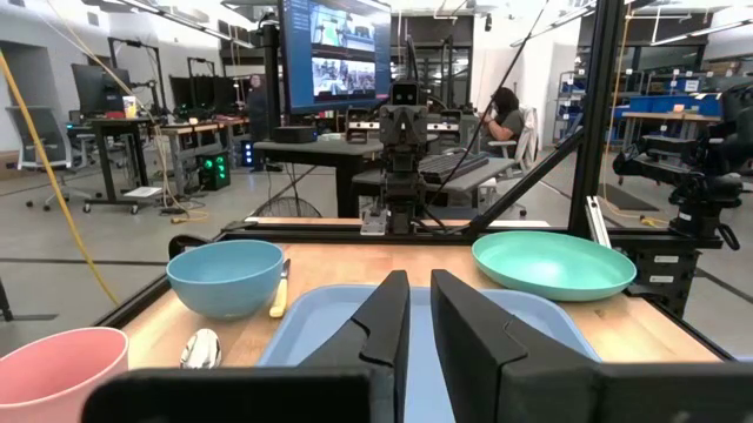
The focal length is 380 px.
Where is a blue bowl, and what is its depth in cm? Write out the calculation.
Location: (213, 289)
Edges: (170, 280), (279, 280)
Size in the image = 279 − 170 = 109 px
Physical size ≈ 13.2 cm
Depth = focal length × physical size ÷ size in the image = 380 × 13.2 ÷ 109 = 46.0 cm
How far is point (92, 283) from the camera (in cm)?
262.6
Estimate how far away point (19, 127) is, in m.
4.458
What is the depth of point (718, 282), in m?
2.330
